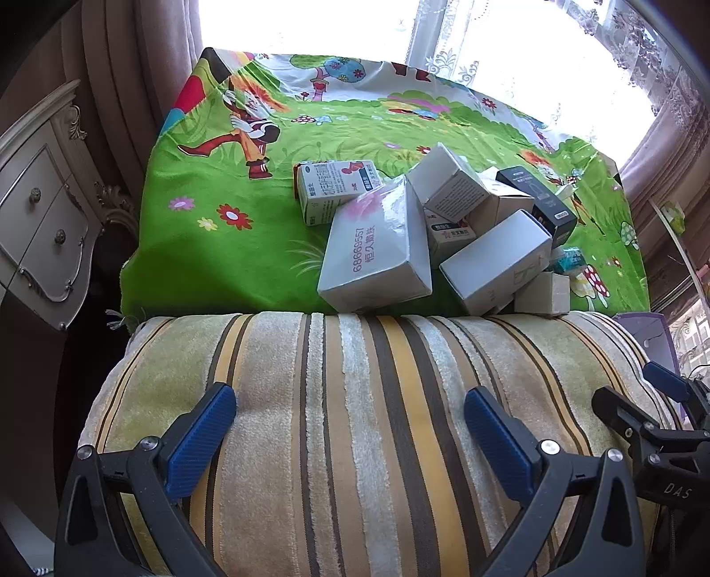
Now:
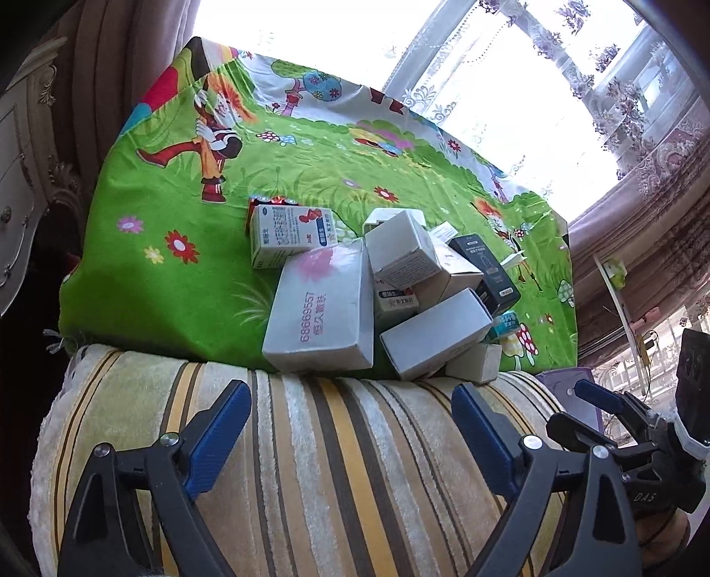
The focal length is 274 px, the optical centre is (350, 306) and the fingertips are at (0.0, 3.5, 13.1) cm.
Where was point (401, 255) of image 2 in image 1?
[444, 181]
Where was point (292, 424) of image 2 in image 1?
[345, 351]
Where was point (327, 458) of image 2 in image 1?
[382, 384]
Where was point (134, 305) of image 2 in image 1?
[191, 270]
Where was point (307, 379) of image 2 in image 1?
[365, 315]
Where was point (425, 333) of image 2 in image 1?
[483, 256]
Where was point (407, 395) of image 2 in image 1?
[472, 326]
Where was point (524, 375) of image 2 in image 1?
[599, 315]
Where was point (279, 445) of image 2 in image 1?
[328, 373]
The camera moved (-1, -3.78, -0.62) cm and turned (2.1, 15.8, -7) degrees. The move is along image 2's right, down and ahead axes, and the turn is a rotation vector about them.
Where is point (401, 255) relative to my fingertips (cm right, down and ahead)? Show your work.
Match in image 1: (444, 181)
Lens distortion: too large to triangulate
Depth ≈ 18.6 cm
Right of the camera ≈ 3.6 cm
Down from the camera ≈ -3.6 cm
Offset = (right, down, depth) − fingertips = (3.6, -3.6, 18.6) − (0.0, 3.5, 13.1) = (3.6, -7.1, 5.5) cm
Is that point where the fingertips would close? no
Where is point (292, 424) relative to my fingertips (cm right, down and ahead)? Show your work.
Match in image 1: (345, 351)
Lens distortion: too large to triangulate
Depth ≈ 12.7 cm
Right of the camera ≈ -2.9 cm
Down from the camera ≈ 5.9 cm
Offset = (right, down, depth) − fingertips = (-2.9, 5.9, 12.7) − (0.0, 3.5, 13.1) = (-2.9, 2.4, -0.4) cm
Is that point where the fingertips would close? no
